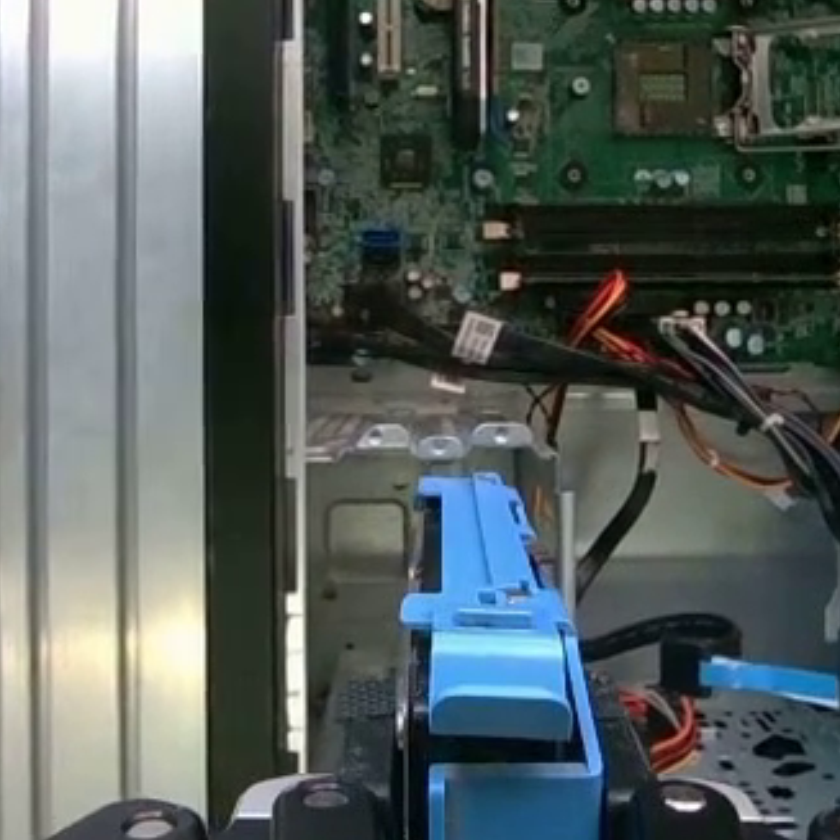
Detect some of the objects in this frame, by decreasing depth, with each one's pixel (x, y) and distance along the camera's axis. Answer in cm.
black cable bundle: [633, 507]; 39.2 cm
black cable bundle: [715, 633]; 30.4 cm

